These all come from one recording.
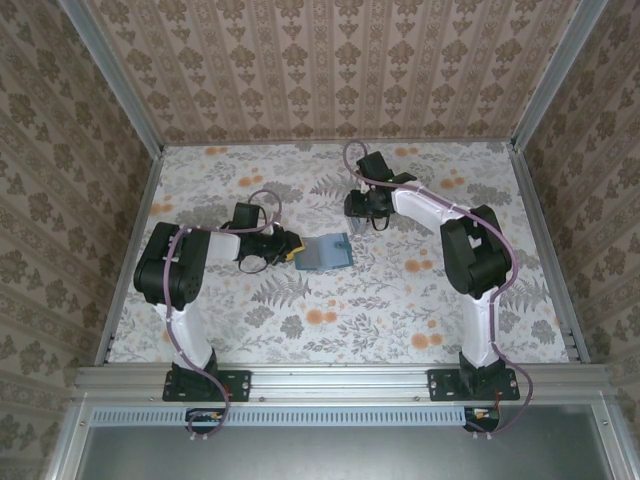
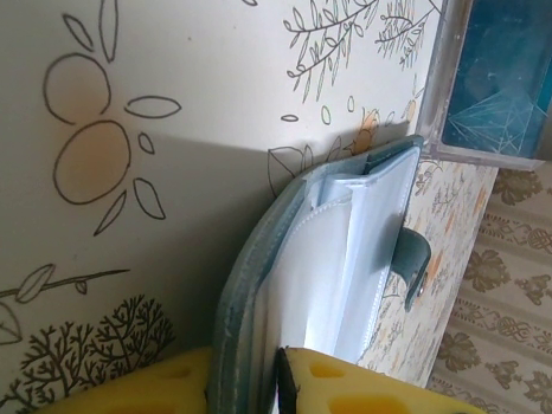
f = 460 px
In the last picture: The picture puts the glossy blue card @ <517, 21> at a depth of 19.1 cm.
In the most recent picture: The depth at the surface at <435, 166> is 26.2 cm.
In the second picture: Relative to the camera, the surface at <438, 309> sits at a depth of 52.5 cm.
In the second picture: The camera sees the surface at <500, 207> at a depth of 71.1 cm.
